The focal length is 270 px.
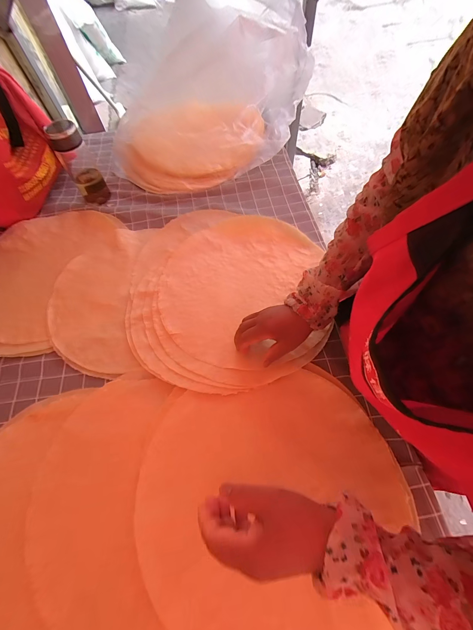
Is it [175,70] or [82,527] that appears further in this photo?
[175,70]

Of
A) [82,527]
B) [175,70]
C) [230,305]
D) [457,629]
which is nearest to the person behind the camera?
[457,629]

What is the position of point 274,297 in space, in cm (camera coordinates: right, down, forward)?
(7.7, -3.4, 54.5)

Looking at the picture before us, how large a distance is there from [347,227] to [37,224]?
73.3 centimetres

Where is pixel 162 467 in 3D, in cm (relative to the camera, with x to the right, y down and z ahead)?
(-10.8, 22.3, 39.2)

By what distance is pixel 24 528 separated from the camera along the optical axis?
37.7 centimetres

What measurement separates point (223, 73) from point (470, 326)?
0.806 meters

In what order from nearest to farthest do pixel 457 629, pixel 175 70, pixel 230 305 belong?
1. pixel 457 629
2. pixel 230 305
3. pixel 175 70

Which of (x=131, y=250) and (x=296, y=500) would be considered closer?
(x=296, y=500)

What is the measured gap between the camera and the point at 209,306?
0.541 meters

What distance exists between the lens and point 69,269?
0.608m

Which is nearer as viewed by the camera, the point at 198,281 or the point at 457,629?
the point at 457,629

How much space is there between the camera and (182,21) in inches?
26.39

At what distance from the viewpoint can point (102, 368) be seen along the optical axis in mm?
492

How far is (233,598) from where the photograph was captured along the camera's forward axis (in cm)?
32.6

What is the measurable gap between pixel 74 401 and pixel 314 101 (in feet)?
8.517

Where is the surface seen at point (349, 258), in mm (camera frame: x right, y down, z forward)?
(160, -80, 382)

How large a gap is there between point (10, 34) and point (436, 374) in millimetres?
1510

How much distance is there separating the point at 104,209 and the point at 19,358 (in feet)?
1.346

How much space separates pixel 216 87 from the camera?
2.336 feet

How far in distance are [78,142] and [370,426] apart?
32.04 inches

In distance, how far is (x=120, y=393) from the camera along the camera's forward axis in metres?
0.453

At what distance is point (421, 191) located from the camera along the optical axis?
22.5 cm
